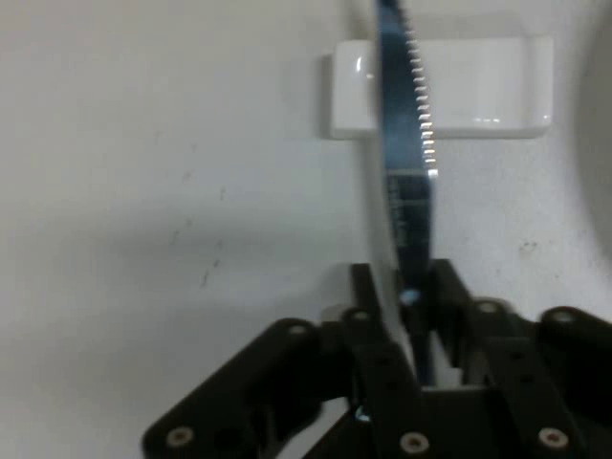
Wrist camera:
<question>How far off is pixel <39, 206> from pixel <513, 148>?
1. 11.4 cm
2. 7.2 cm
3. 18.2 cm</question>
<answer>3</answer>
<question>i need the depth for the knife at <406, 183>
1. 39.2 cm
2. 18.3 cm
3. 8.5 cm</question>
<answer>2</answer>
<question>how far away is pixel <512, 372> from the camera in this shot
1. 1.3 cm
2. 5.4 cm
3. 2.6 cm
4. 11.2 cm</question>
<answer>4</answer>
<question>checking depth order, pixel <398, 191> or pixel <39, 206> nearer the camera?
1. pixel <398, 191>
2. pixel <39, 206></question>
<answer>1</answer>
